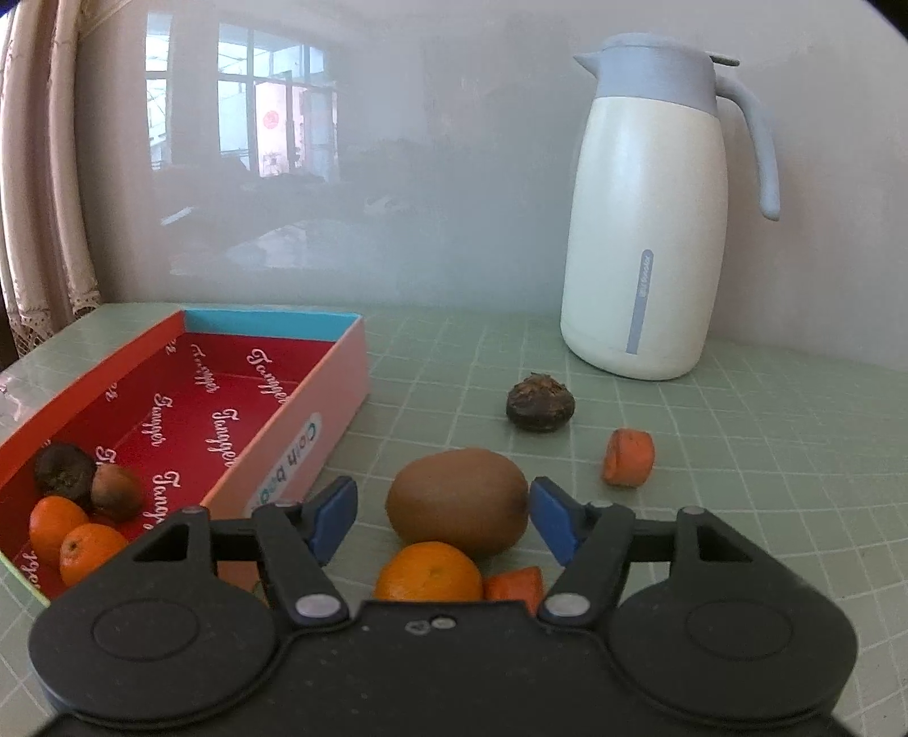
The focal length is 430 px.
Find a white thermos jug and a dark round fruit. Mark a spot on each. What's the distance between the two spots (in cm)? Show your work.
White thermos jug: pixel (651, 190), depth ≈ 24.2 cm
Dark round fruit: pixel (540, 402), depth ≈ 24.8 cm
Offset across the image ≈ 16.6 cm
Depth offset = 24.8 − 24.2 = 0.6 cm
Total distance = √(offset across the image² + depth offset²) = √(16.6² + 0.6²) = 16.6 cm
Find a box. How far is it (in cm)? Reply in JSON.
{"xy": [228, 407], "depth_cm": 27.5}
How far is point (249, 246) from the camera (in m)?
0.472
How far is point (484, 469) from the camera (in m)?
0.167
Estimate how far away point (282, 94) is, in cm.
36.8
